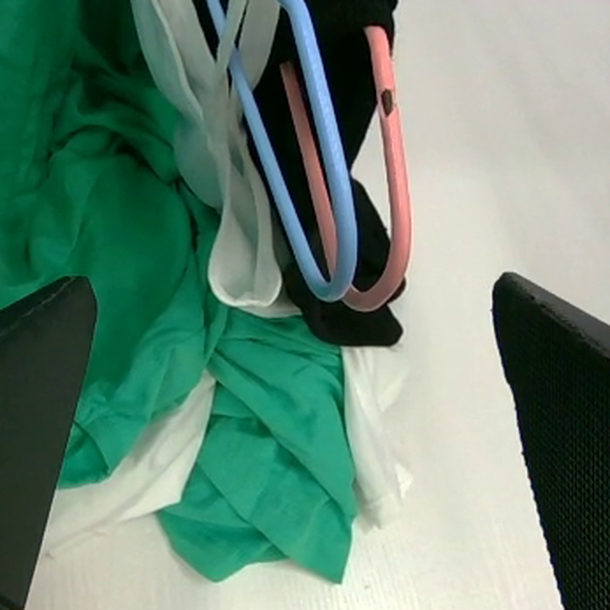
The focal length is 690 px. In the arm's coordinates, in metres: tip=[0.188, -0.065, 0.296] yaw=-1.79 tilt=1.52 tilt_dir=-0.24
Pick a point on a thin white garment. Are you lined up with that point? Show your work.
Thin white garment: at (239, 259)
Spot straight below the gripper: (132, 541)
Error right in the image ≈ 0.013 m
Error up in the image ≈ 0.079 m
Image right, in the arm's axes = (cos(yaw), sin(yaw)) = (cos(-1.79), sin(-1.79)) = (-0.217, -0.976)
Image up, in the arm's axes = (-sin(yaw), cos(yaw)) = (0.976, -0.217)
Move = error right × image right + error up × image up = 0.013 × (-0.217, -0.976) + 0.079 × (0.976, -0.217) = (0.074, -0.030) m
Goal = tip + move = (0.188, -0.065) + (0.074, -0.030) = (0.262, -0.095) m
Distance to move = √(0.074² + (-0.030)²) = 0.080 m
Lined up (within 0.02 m)? 0.080 ≥ 0.02, so no
